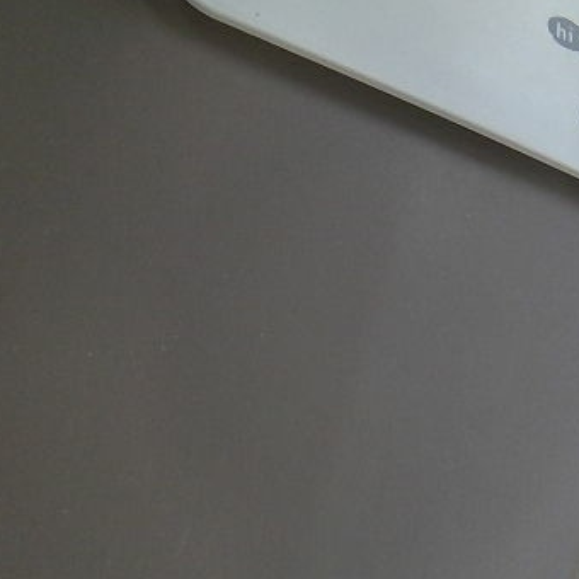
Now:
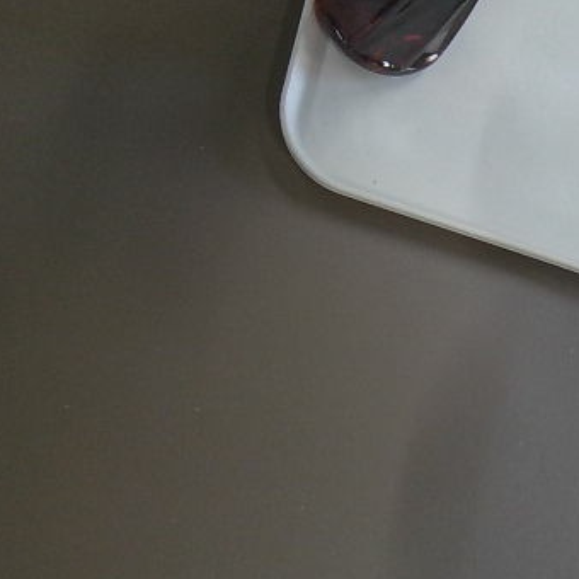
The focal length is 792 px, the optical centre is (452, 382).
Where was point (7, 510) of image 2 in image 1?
out of view
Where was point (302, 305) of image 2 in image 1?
[172, 134]
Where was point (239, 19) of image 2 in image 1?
out of view
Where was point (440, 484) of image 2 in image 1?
[319, 336]
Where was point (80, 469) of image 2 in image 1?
out of view
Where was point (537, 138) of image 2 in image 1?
out of view
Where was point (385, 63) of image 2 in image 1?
out of view
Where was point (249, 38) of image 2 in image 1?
out of view
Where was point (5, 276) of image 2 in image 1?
out of view
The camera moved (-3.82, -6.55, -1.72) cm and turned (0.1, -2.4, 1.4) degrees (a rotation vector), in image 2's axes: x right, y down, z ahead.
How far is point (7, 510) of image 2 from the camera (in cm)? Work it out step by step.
Same point in image 1: out of view, so can't triangulate
Depth by eye ≈ 29.8 cm
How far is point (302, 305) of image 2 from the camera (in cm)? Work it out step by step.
Same point in image 1: (172, 134)
Lens distortion: small
Corrected for the turn = (172, 134) rotated by (-0.1, 2.4, -1.4) degrees = (203, 145)
Parallax in y = 145 - 305 = -160 px
Pixels from centre = 145 - 382 = -237 px
Depth = (focal length × move down - pixels from centre × move ahead) / parallax = (792 × (-6.55) - (-237) × (-1.72)) / (-160) = (-5187.6 - 407.64) / (-160) = -5595.24 / (-160) = 35.0 cm
